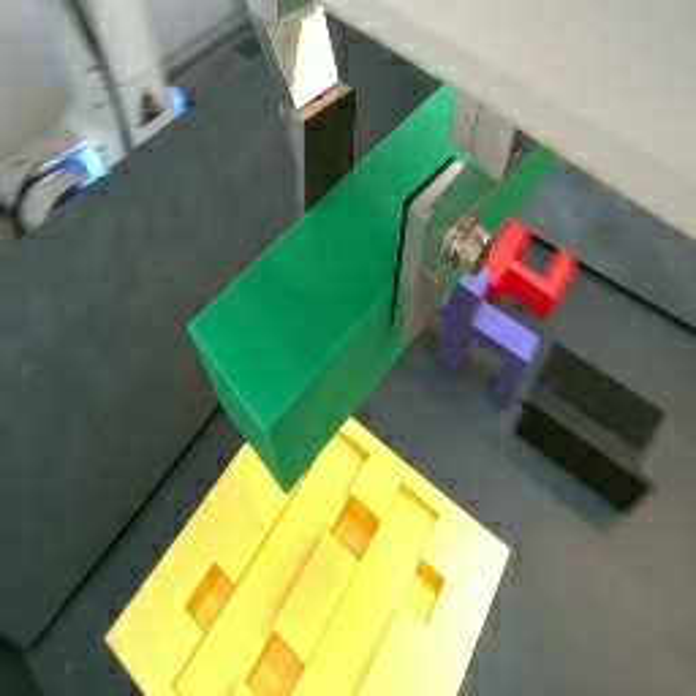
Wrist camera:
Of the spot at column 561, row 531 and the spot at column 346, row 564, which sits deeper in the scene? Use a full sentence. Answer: As for the spot at column 561, row 531 and the spot at column 346, row 564, the farther away is the spot at column 561, row 531.
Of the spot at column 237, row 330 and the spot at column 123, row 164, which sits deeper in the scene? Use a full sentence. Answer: As for the spot at column 237, row 330 and the spot at column 123, row 164, the farther away is the spot at column 123, row 164.
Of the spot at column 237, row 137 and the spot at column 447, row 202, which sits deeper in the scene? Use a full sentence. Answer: As for the spot at column 237, row 137 and the spot at column 447, row 202, the farther away is the spot at column 237, row 137.
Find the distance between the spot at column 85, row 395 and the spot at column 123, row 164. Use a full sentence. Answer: The spot at column 123, row 164 lies at a distance from the spot at column 85, row 395 of about 17.0 centimetres.
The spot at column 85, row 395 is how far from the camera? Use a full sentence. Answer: The spot at column 85, row 395 is at a depth of 38.7 centimetres.
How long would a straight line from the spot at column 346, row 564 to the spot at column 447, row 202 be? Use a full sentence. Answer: The distance of the spot at column 346, row 564 from the spot at column 447, row 202 is about 28.1 centimetres.
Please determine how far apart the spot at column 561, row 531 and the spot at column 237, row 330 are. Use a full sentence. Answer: A straight line from the spot at column 561, row 531 to the spot at column 237, row 330 would be 39.5 centimetres long.
